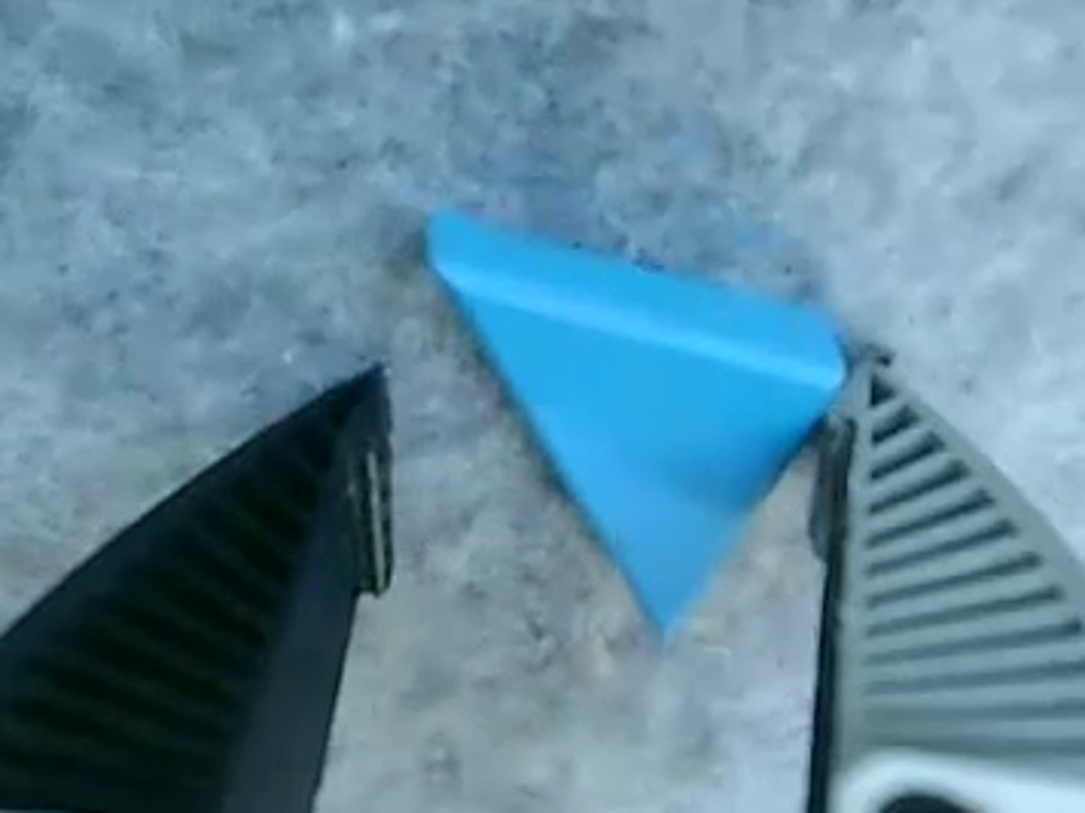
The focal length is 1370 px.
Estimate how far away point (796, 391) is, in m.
0.109
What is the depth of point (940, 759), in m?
0.080
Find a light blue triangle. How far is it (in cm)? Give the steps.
Position in the image: (644, 394)
Edges: (538, 431), (754, 294)
Apparent size = √((754 − 538)² + (431 − 294)²) = 256 px
Actual size ≈ 2.1 cm
Depth = focal length × actual size ÷ apparent size = 1370 × 2.1 ÷ 256 = 11.2 cm
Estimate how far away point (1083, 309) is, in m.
0.116
